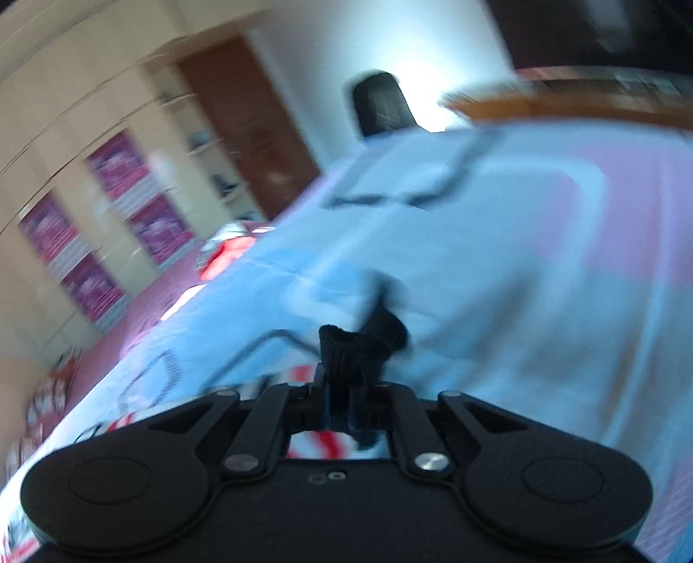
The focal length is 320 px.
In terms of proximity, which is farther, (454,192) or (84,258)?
(84,258)

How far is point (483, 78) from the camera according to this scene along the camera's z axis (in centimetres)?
150.9

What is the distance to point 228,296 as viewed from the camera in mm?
417

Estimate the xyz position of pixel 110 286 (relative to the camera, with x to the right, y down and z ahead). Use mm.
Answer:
(-1844, -86, 2127)

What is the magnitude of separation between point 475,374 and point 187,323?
38.6 cm

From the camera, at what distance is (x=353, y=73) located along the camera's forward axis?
2.192m

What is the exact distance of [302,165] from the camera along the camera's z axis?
330.6 centimetres

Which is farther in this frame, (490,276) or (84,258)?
(84,258)

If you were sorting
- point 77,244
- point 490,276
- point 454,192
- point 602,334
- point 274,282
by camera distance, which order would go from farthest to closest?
point 77,244, point 274,282, point 454,192, point 490,276, point 602,334

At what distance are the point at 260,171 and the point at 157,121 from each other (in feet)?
4.121

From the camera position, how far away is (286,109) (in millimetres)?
3019

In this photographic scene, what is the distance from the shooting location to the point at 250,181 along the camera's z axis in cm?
304.3

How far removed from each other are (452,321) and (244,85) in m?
3.459

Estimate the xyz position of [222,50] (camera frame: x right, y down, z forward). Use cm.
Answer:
(-119.9, -250.8, 241.4)

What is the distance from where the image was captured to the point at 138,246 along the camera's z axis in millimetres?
2195

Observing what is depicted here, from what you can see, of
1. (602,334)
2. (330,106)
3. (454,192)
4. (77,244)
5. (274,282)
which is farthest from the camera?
(330,106)

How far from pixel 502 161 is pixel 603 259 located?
0.193 metres

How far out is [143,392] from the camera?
336 millimetres

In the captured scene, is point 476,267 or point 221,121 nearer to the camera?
point 476,267

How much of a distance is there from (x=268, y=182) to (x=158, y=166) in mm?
1253

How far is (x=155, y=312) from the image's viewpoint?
138.9 centimetres

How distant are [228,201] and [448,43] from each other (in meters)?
2.192

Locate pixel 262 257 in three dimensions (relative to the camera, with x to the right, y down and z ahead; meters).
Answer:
(-0.114, -0.057, 0.463)
